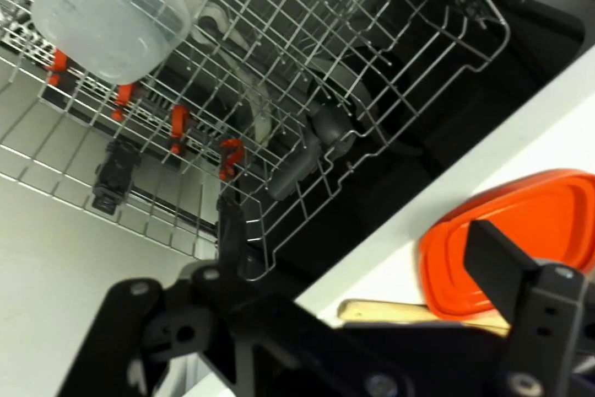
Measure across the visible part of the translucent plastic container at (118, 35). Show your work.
Real size ≈ 15.2 cm
Edge pixels: (50, 42), (181, 42)
Apparent size = 181 - 50 = 131 px
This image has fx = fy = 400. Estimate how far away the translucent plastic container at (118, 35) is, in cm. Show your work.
Distance = focal length × real size / apparent size = 400 × 15.2 / 131 = 46.4 cm
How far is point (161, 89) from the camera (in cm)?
62.9
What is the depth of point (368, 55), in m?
0.68
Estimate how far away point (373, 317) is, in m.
0.39
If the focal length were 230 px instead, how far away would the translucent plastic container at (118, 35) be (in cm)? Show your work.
Distance = focal length × real size / apparent size = 230 × 15.2 / 131 = 26.7 cm
